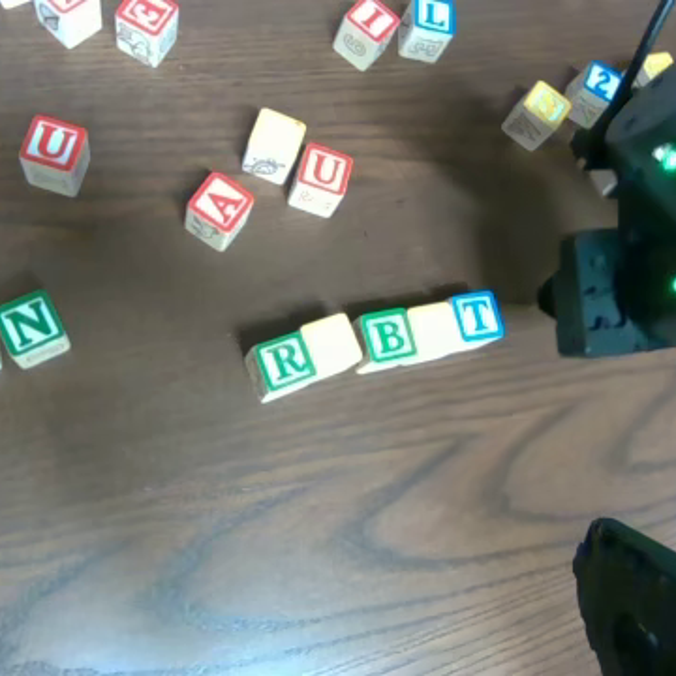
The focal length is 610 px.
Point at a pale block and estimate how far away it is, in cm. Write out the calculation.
Location: (278, 132)
Edge pixels: (261, 178), (285, 115)
Size in the image = sqrt((285 - 261)^2 + (178 - 115)^2) = 67 px
Real size: about 4.1 cm
Distance = focal length * real size / size in the image = 610 * 4.1 / 67 = 37.3 cm
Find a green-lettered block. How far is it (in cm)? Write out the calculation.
Location: (36, 340)
Edge pixels: (17, 298), (44, 360)
Size in the image = sqrt((44 - 17)^2 + (360 - 298)^2) = 68 px
Real size: about 3.5 cm
Distance = focal length * real size / size in the image = 610 * 3.5 / 68 = 31.4 cm
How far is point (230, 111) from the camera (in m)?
0.408
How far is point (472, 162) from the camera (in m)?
0.440
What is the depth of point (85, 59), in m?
0.396
